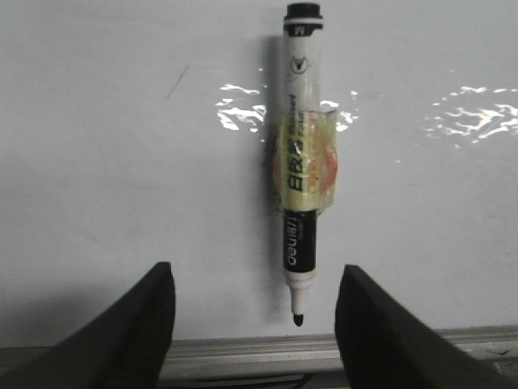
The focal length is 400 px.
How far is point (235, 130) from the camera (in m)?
0.179
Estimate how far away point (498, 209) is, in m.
0.213
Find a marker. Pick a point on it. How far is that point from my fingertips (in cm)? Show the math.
Where the fingertips would meet: pixel (258, 291), depth: about 11.6 cm
Marker: pixel (303, 20), depth: about 15.1 cm
Ahead = object depth - fingertip depth = 15.1 - 11.6 = 3.5 cm
Right of the fingertips: about 1.7 cm
Down from the fingertips: about -9.2 cm
Straight-line distance = sqrt(ahead^2 + right^2 + down^2) = sqrt(3.5^2 + 1.7^2 + (-9.2)^2) = 10.0 cm
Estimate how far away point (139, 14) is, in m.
0.164
